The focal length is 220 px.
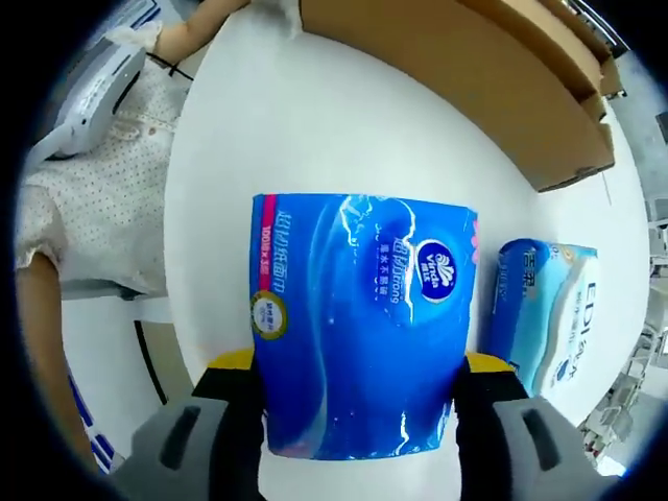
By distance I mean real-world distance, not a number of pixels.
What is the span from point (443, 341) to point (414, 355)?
12 mm

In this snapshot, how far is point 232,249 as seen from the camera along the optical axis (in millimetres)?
135

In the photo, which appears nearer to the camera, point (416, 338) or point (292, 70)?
point (416, 338)

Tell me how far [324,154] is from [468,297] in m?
0.124

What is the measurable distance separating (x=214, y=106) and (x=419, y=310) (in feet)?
0.735

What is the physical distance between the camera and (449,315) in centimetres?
7.1

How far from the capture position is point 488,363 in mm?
78

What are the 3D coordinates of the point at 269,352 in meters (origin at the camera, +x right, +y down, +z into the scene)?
(-0.031, 0.037, 0.073)

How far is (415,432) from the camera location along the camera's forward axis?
6.8 centimetres

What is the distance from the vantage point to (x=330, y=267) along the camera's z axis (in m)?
0.070

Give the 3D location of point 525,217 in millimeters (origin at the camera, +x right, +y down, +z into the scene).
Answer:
(151, -32, 145)

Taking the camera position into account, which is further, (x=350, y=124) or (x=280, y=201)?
(x=350, y=124)

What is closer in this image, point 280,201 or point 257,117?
point 280,201

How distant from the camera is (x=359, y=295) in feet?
0.227

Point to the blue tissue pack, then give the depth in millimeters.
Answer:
(360, 318), 68 millimeters

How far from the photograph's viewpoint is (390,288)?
0.228 ft

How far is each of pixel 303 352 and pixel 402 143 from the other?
14.5cm

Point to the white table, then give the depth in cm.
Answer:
[313, 136], 13.9 cm

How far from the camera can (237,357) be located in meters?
0.085
